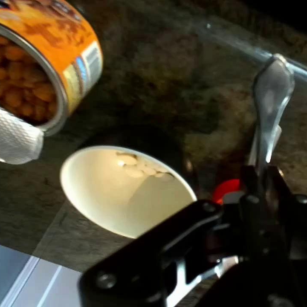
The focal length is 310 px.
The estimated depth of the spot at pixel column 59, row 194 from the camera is 16in.
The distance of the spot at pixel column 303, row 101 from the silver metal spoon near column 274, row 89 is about 4in.
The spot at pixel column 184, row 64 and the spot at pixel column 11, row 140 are 5in apart.
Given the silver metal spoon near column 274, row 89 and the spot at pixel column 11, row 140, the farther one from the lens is the spot at pixel column 11, row 140.
